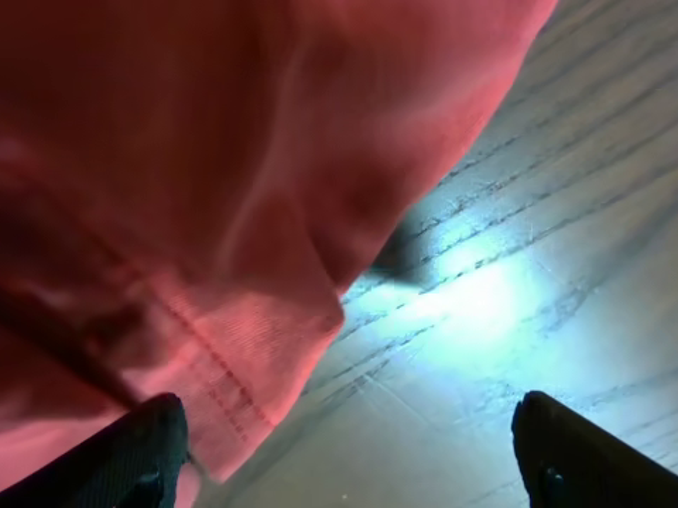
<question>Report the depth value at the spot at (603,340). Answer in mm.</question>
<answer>133</answer>
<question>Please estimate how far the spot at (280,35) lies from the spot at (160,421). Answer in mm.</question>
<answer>75</answer>
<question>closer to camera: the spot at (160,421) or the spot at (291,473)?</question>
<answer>spot at (160,421)</answer>
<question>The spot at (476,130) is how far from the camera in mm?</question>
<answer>93</answer>
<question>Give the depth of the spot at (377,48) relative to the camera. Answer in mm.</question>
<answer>82</answer>
